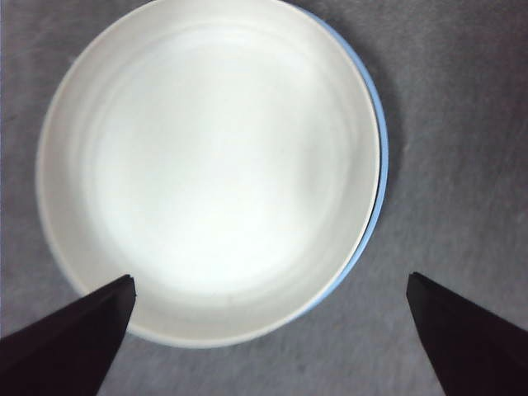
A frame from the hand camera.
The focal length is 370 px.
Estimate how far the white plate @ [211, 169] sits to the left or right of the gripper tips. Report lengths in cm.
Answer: Left: 4.0 centimetres.
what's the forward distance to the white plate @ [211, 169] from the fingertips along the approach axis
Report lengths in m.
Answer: 0.134 metres.
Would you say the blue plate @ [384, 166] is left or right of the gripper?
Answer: Right.
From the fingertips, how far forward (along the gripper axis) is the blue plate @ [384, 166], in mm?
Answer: 89 millimetres.
